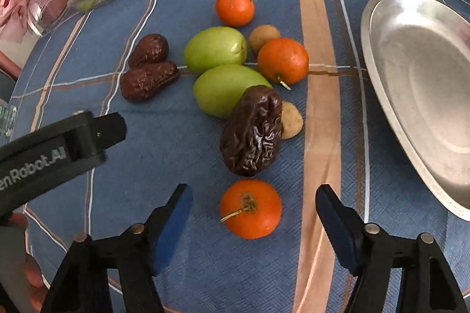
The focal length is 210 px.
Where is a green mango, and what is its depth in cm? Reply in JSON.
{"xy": [220, 87], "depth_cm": 12.8}
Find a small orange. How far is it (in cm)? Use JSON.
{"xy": [235, 8], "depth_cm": 15.4}
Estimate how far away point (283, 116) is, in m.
0.126
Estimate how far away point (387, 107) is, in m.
0.104
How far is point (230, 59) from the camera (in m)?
0.142
